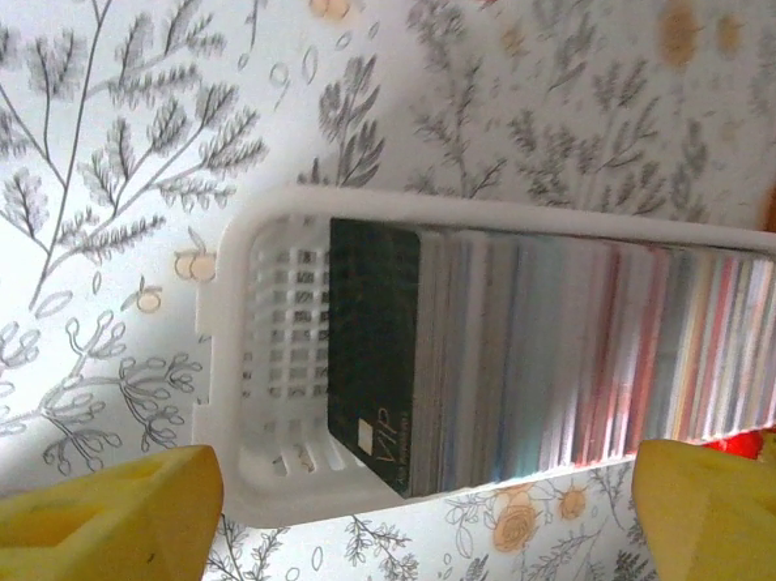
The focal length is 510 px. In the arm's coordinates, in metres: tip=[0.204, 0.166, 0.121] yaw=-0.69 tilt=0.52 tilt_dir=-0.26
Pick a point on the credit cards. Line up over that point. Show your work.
Credit cards: pixel (562, 353)
Spot straight below the gripper: (287, 315)
Gap right in the image ≈ 0.079 m
Gap up in the image ≈ -0.011 m
Image right, in the arm's axes = (cos(yaw), sin(yaw)) = (cos(-0.69), sin(-0.69)) = (0.771, -0.637)
Image up, in the arm's axes = (-sin(yaw), cos(yaw)) = (0.637, 0.771)
Move = gap right × image right + gap up × image up = 0.079 × (0.771, -0.637) + (-0.011) × (0.637, 0.771) = (0.054, -0.059) m
Goal = tip + move = (0.204, 0.166) + (0.054, -0.059) = (0.258, 0.107) m
Length of the move = √(0.054² + (-0.059)²) = 0.080 m
Lined up already (within 0.02 m)? 0.080 ≥ 0.02, so no
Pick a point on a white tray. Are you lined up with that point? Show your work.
White tray: pixel (255, 353)
Spot straight below the gripper: (287, 315)
Gap right in the image ≈ -0.013 m
Gap up in the image ≈ -0.013 m
Image right, in the arm's axes = (cos(yaw), sin(yaw)) = (cos(-0.69), sin(-0.69)) = (0.771, -0.637)
Image up, in the arm's axes = (-sin(yaw), cos(yaw)) = (0.637, 0.771)
Move = gap right × image right + gap up × image up = -0.013 × (0.771, -0.637) + (-0.013) × (0.637, 0.771) = (-0.018, -0.002) m
Goal = tip + move = (0.204, 0.166) + (-0.018, -0.002) = (0.186, 0.164) m
Length of the move = √((-0.018)² + (-0.002)²) = 0.018 m
Lined up (within 0.02 m)? 0.018 < 0.02, so yes
